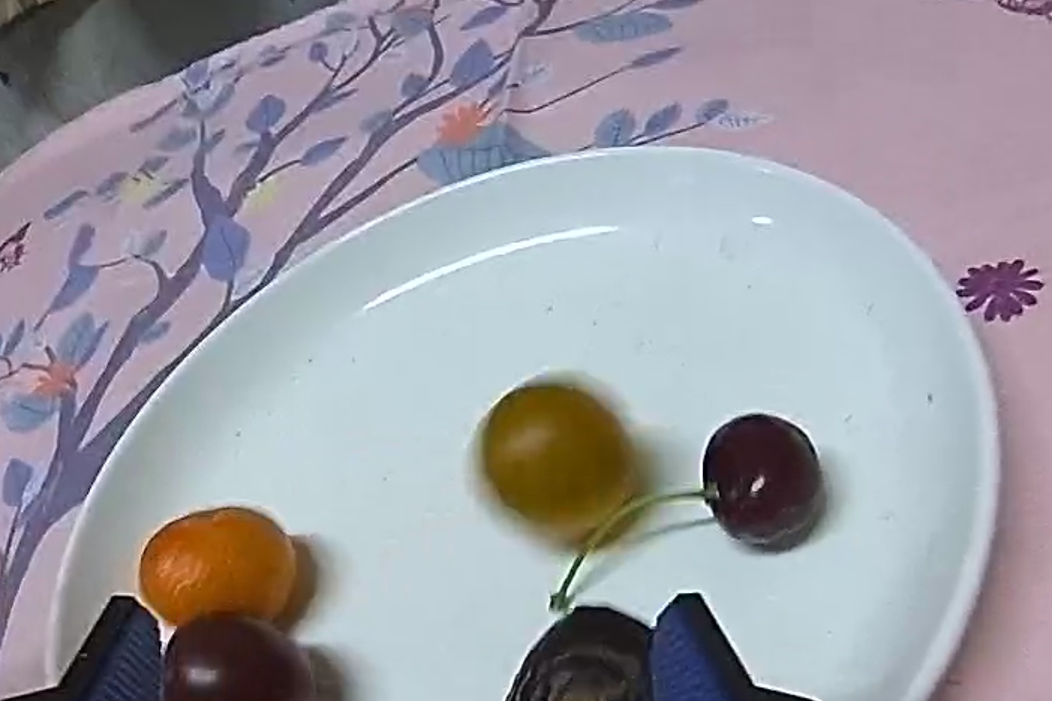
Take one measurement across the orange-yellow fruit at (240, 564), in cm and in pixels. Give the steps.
Physical size ~ 4.3 cm
Opposite edges: (139, 569), (297, 562)
Size in the image = sqrt((297 - 139)**2 + (569 - 562)**2) = 158 px
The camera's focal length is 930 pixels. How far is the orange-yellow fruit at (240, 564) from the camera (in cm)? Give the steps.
Depth = focal length * physical size / size in the image = 930 * 4.3 / 158 = 25.3 cm
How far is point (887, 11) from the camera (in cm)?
33.5
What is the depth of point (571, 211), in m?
0.303
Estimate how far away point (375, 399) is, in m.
0.301
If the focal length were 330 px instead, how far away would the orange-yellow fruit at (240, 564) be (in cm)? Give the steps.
Depth = focal length * physical size / size in the image = 330 * 4.3 / 158 = 9.0 cm
